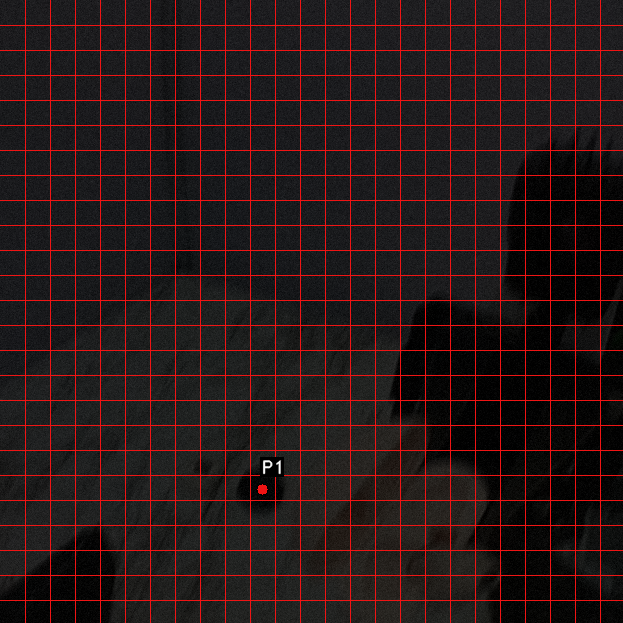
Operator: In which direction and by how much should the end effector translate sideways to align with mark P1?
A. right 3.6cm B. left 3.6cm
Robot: B.
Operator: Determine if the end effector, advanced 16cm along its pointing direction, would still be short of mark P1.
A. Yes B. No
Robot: A.
